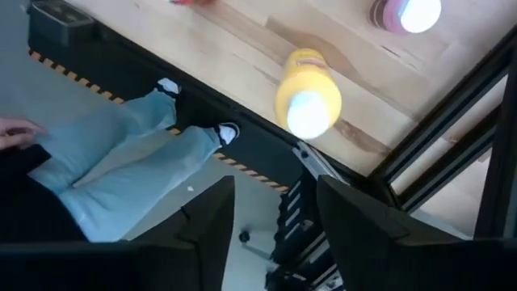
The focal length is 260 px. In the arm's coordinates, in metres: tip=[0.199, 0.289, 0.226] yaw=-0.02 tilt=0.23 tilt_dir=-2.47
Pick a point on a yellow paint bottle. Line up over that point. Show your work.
Yellow paint bottle: at (307, 96)
Spot straight below the gripper: (293, 119)
Gap right in the picture ~ 0.008 m
Gap up in the picture ~ 0.014 m
Picture right, in the arm's axes = (cos(yaw), sin(yaw)) = (cos(-0.02), sin(-0.02)) = (1.000, -0.020)
Picture up, in the arm's axes = (-sin(yaw), cos(yaw)) = (0.020, 1.000)
Move = gap right * picture right + gap up * picture up = 0.008 * (1.000, -0.020) + 0.014 * (0.020, 1.000) = (0.008, 0.014) m
Goal = tip + move = (0.199, 0.289) + (0.008, 0.014) = (0.207, 0.303) m
Length of the move = sqrt(0.008**2 + 0.014**2) = 0.016 m
Lined up to begin with (within 0.02 m)? 0.016 < 0.02, so yes
